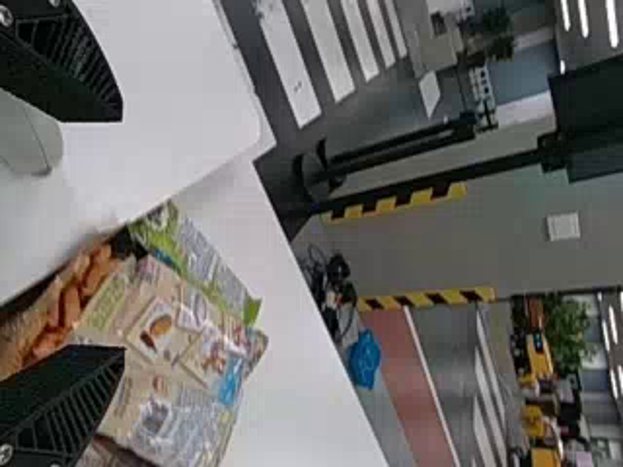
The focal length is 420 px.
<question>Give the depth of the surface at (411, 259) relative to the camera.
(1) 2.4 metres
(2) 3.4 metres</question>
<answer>(1) 2.4 metres</answer>
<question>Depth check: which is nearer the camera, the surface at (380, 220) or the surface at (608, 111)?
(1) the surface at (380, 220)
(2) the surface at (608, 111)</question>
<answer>(2) the surface at (608, 111)</answer>
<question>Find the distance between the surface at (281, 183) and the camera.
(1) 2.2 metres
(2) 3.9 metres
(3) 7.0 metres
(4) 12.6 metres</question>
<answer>(1) 2.2 metres</answer>
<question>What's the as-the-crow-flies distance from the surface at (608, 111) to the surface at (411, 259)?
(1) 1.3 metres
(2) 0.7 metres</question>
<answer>(1) 1.3 metres</answer>
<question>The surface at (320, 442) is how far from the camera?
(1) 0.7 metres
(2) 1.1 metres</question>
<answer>(1) 0.7 metres</answer>
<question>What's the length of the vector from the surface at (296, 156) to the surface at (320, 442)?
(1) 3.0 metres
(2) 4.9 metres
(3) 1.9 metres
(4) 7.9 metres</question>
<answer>(3) 1.9 metres</answer>
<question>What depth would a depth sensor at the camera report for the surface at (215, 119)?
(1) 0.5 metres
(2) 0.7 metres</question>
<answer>(1) 0.5 metres</answer>
